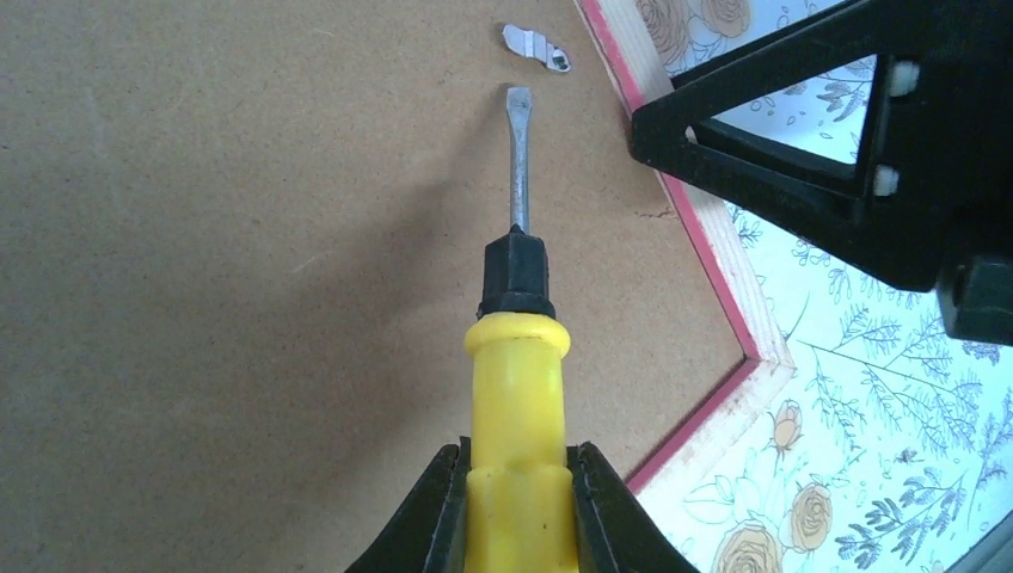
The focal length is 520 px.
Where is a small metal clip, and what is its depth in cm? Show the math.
Location: (529, 44)
Edges: (503, 31), (569, 63)
Size in pixels = sqrt((569 - 503)**2 + (63 - 31)**2) = 73 px
Real size ~ 2.1 cm
Distance = focal length * real size / size in pixels = 520 * 2.1 / 73 = 15.0 cm
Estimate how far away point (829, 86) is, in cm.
22.2
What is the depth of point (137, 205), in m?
0.097
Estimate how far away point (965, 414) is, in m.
0.265
